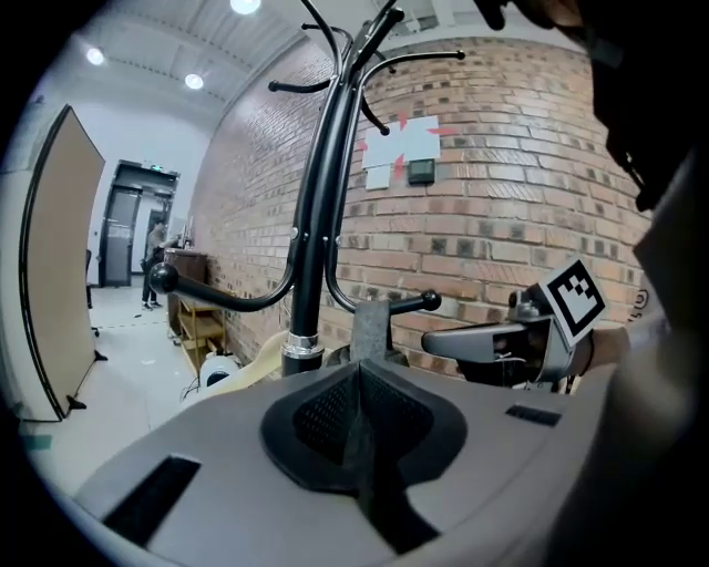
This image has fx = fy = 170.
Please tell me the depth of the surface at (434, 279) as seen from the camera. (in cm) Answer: 45.7
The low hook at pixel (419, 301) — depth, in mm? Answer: 152
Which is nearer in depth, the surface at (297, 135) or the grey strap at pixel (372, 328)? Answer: grey strap at pixel (372, 328)
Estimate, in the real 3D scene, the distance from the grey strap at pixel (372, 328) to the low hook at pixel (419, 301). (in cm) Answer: 5.1
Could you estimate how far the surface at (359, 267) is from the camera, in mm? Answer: 582
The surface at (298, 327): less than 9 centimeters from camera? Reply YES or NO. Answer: NO.
